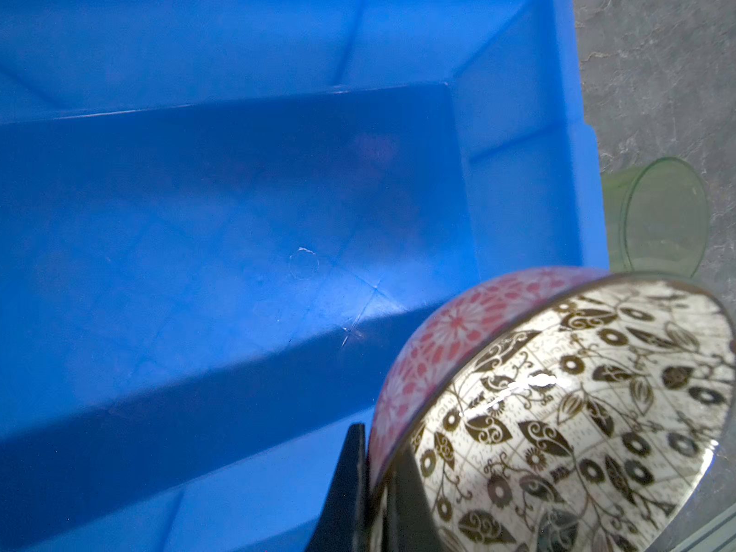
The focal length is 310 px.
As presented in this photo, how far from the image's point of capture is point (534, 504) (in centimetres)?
12.3

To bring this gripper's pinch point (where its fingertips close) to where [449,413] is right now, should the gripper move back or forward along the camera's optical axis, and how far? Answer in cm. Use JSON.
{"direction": "forward", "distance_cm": 3.2}

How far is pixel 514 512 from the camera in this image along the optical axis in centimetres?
12.3

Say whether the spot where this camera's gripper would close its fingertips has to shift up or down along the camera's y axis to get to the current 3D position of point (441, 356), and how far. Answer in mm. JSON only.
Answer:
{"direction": "up", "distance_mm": 32}

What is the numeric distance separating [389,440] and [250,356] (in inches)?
6.45

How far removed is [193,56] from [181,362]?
0.161 metres

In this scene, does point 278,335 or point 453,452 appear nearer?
point 453,452

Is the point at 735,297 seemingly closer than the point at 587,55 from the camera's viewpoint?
No

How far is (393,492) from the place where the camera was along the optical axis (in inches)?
2.68

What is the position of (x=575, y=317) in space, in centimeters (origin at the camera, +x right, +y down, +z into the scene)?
(7.4, 1.4, 10.9)

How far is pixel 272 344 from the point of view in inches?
8.40

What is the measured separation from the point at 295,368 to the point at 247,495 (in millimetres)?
85

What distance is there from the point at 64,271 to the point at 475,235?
0.268 metres

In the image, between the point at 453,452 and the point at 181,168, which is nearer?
the point at 453,452

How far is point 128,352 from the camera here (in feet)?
0.624

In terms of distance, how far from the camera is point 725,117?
0.340 meters

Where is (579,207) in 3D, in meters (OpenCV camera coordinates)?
(0.114, -0.035, 0.162)

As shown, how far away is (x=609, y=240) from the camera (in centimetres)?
18.3

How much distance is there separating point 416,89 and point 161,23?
16.0cm

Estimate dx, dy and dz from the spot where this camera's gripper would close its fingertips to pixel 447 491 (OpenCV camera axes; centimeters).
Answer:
(3.0, 3.1, 2.8)

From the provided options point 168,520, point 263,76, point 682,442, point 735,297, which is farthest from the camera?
point 735,297

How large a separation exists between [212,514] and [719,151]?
1.959ft

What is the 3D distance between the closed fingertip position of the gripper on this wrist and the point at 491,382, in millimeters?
61

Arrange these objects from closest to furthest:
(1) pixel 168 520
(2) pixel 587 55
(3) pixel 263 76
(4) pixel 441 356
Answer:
(4) pixel 441 356
(3) pixel 263 76
(1) pixel 168 520
(2) pixel 587 55

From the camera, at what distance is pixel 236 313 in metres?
0.205

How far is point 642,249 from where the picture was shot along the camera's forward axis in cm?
18.8

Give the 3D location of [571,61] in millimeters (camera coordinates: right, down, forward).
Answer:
(105, -103, 152)
